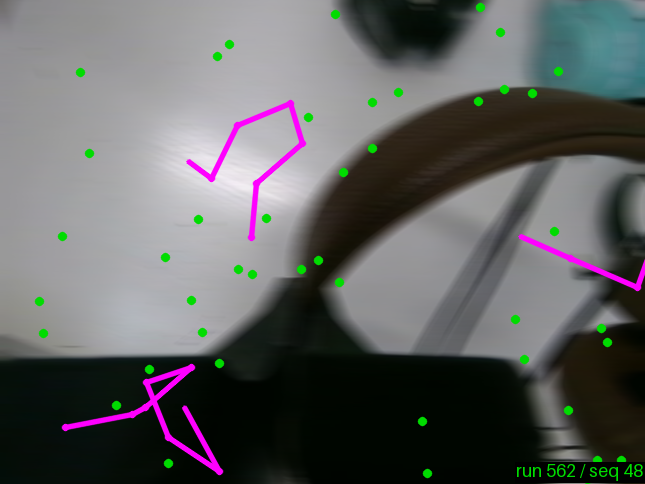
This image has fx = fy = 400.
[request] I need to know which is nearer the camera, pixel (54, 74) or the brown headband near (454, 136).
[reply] The brown headband near (454, 136)
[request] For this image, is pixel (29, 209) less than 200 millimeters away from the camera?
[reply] No
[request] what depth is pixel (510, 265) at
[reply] About 406 millimeters
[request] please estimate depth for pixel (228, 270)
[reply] About 381 millimeters
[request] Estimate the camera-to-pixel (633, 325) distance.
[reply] About 171 millimeters
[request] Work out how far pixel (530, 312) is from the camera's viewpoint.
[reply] About 410 millimeters
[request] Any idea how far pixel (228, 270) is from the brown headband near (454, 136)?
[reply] About 312 millimeters
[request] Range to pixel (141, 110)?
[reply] About 364 millimeters
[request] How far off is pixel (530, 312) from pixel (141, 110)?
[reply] About 432 millimeters
